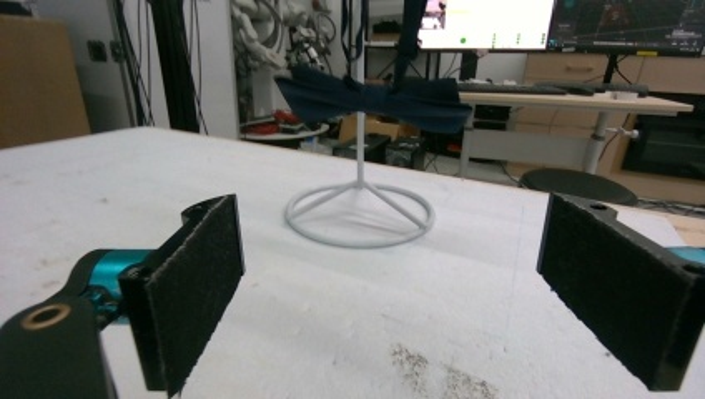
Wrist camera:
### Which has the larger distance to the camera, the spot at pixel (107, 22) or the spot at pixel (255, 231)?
The spot at pixel (107, 22) is further.

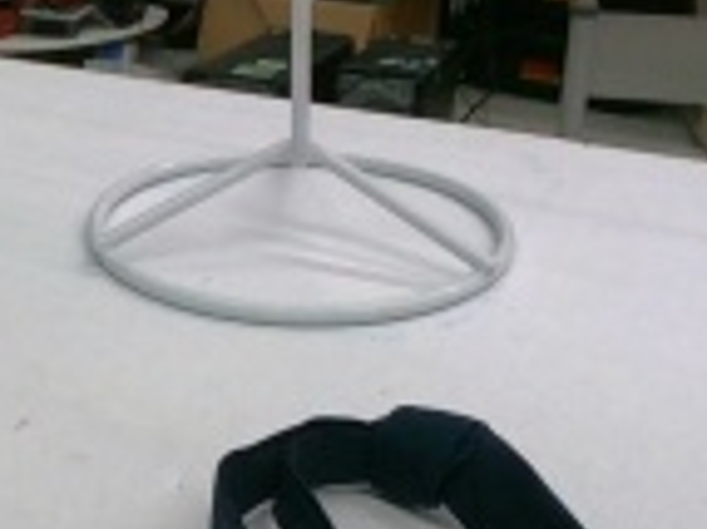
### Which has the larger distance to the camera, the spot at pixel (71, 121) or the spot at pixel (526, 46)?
The spot at pixel (526, 46) is further.

